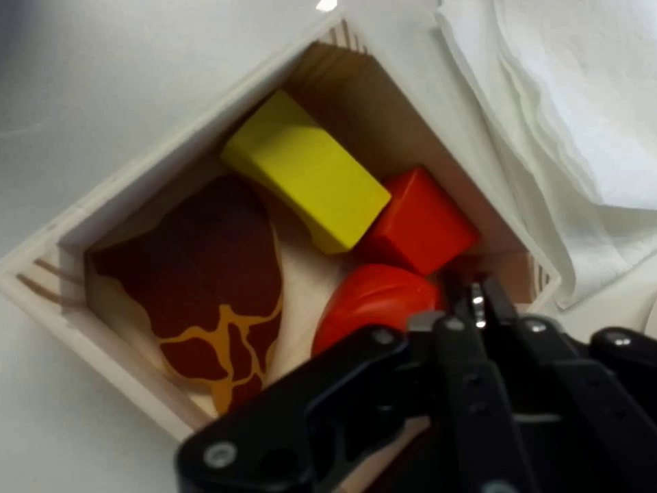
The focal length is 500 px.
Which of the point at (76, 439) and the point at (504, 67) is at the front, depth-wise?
the point at (76, 439)

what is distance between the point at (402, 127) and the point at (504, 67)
about 9.8 cm

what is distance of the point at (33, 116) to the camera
about 19.2 cm

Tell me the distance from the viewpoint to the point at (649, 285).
about 28.6 cm

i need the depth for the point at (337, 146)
about 19.4 cm

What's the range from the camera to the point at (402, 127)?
about 18.6 cm

